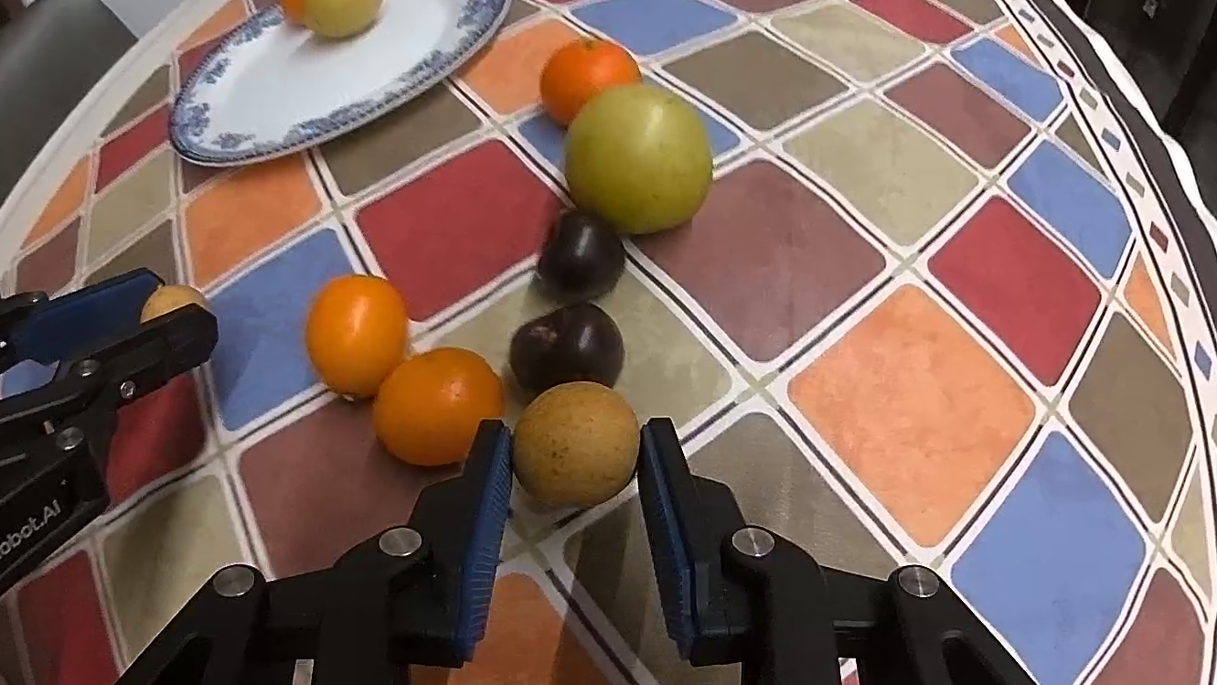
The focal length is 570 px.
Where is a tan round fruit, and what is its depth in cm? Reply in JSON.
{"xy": [578, 433], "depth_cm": 10.7}
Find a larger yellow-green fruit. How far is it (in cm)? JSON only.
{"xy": [639, 160], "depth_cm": 16.1}
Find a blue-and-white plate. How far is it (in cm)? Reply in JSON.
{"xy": [279, 90], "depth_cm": 27.5}
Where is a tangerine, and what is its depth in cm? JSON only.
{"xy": [431, 404], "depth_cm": 13.4}
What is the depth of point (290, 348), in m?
0.177
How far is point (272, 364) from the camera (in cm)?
17.4
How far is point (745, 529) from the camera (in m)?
0.075
